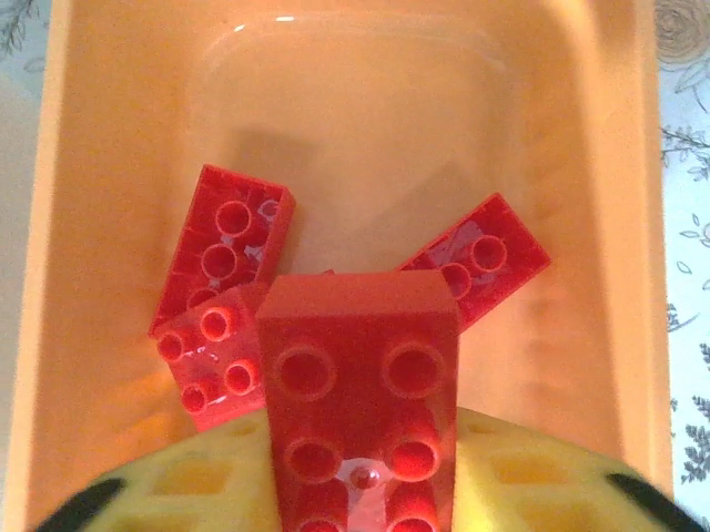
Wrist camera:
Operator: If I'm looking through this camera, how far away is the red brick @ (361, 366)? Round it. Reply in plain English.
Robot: The distance from the camera to the red brick @ (361, 366) is 0.07 m.
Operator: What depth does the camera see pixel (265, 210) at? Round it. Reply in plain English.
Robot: Measured from the camera, pixel (265, 210) is 0.15 m away.
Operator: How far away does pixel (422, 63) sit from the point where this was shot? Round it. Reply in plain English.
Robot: Pixel (422, 63) has a depth from the camera of 0.18 m.
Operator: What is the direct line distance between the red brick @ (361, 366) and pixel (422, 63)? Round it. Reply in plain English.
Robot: The Euclidean distance from the red brick @ (361, 366) to pixel (422, 63) measures 0.15 m.
